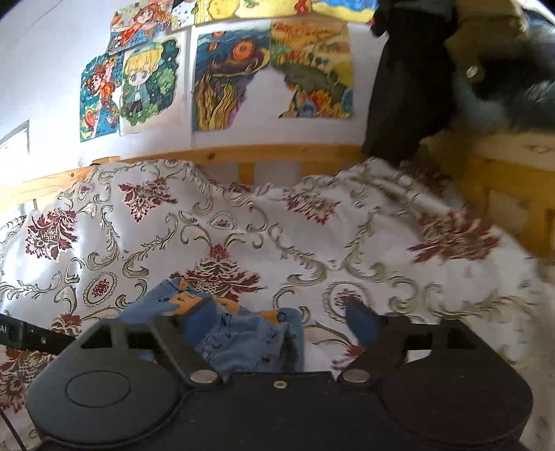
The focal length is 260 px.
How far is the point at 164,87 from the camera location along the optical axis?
2.287 ft

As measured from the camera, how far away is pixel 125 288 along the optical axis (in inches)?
13.52

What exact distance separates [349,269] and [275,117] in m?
0.555

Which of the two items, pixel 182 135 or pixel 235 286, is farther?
pixel 182 135

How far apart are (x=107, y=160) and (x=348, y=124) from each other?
79.7 cm

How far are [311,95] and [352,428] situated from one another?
32.04 inches

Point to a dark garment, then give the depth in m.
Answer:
(409, 80), 0.380 m

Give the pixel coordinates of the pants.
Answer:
[239,333]

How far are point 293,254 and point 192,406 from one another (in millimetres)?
397

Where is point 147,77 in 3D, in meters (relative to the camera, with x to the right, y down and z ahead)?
(-0.467, -0.560, 0.682)

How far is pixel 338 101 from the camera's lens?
0.699 m

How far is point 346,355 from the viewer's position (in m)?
0.216

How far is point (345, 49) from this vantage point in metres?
0.635

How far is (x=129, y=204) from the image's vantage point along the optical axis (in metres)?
0.487

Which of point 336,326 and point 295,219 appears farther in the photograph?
point 295,219

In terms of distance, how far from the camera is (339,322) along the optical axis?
272 mm

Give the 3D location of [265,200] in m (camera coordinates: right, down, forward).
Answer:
(-0.031, -0.072, 0.486)

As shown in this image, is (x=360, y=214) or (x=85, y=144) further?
(x=85, y=144)

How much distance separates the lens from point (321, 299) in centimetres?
31.6
